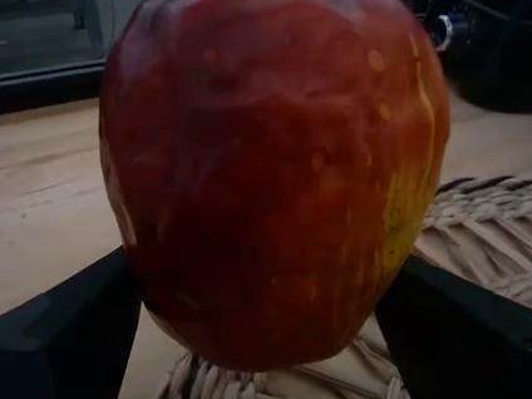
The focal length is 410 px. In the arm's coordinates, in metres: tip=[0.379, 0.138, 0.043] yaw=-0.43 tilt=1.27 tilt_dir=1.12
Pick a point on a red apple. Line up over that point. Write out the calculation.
Red apple: pixel (272, 164)
Spot straight below the gripper: (261, 265)
Error right in the image ≈ -0.006 m, after correcting for the viewing angle (in raw pixels, the point is right of the landing spot)
Error up in the image ≈ -0.025 m, after correcting for the viewing angle (in raw pixels, the point is above the landing spot)
Image right, in the arm's axes = (cos(yaw), sin(yaw)) = (cos(-0.43), sin(-0.43)) = (0.909, -0.417)
Image up, in the arm's axes = (-sin(yaw), cos(yaw)) = (0.417, 0.909)
Move = error right × image right + error up × image up = -0.006 × (0.909, -0.417) + (-0.025) × (0.417, 0.909) = (-0.016, -0.020) m
Target = tip + move = (0.379, 0.138) + (-0.016, -0.020) = (0.363, 0.118) m
Length of the move = √((-0.016)² + (-0.020)²) = 0.026 m
Lined up before moving (within 0.02 m)? 0.026 ≥ 0.02, so no
